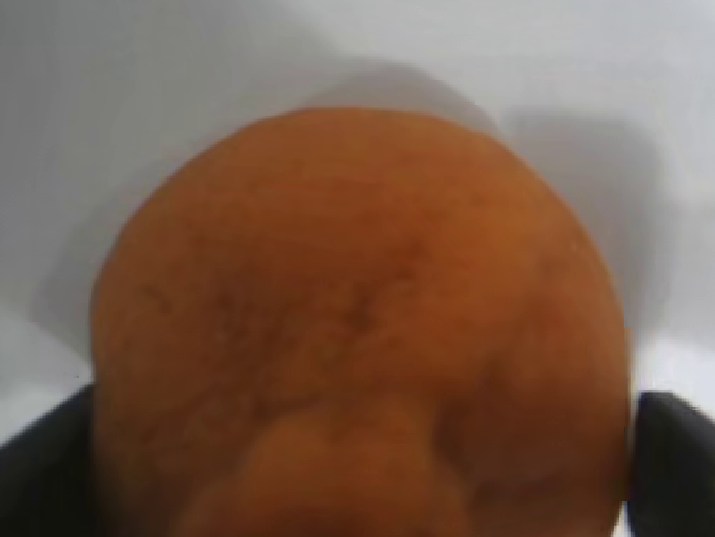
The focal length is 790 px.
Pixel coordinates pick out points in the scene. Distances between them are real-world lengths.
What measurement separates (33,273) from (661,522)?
0.353 ft

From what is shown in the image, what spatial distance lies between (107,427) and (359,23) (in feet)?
0.23

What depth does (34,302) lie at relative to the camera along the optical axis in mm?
142

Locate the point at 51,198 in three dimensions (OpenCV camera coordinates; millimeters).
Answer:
(-51, -12, 136)

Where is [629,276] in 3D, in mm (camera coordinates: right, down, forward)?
(44, 1, 128)

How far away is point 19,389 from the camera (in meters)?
0.15

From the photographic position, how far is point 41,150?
13.4 centimetres

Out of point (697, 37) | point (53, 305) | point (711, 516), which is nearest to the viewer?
point (711, 516)

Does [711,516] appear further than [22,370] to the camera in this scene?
No

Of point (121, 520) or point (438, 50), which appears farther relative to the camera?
point (438, 50)

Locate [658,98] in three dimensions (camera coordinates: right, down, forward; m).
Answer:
(0.046, -0.026, 0.120)

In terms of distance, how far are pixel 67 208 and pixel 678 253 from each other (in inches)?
3.99

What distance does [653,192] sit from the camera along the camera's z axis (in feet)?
0.41

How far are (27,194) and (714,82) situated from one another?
0.368 ft

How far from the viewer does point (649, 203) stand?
0.410ft

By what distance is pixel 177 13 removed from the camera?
0.12m

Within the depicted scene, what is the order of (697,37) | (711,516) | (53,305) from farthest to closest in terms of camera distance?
(53,305) > (697,37) > (711,516)

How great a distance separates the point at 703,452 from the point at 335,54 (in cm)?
7.7

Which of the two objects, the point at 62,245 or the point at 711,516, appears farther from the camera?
the point at 62,245

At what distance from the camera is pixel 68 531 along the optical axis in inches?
4.00

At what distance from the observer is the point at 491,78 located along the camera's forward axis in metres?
0.12

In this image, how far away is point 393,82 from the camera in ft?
0.41
